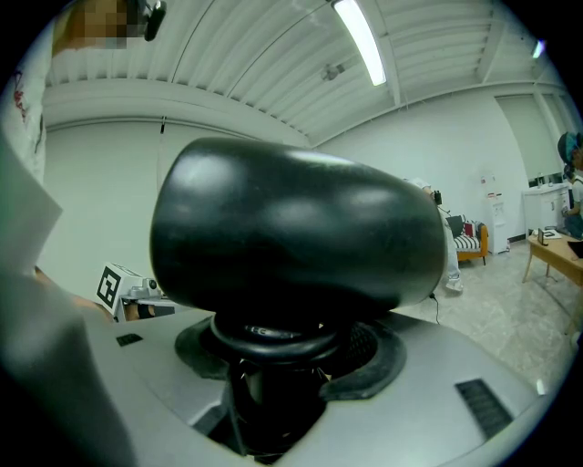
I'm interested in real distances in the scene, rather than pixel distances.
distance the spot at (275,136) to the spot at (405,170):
2.29 metres
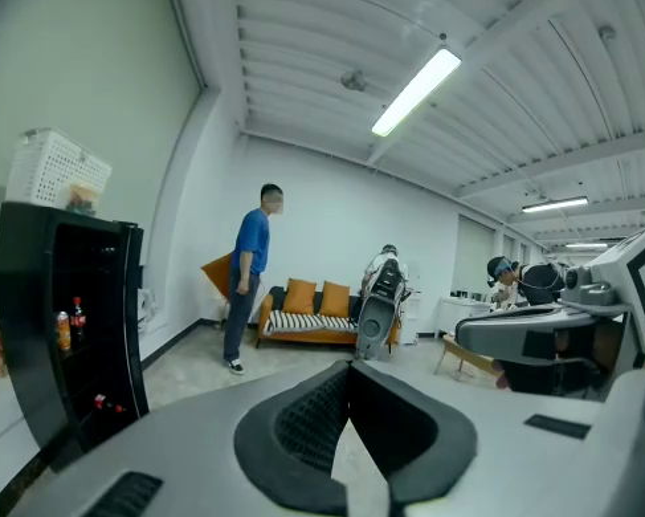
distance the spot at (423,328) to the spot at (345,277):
1.70 metres
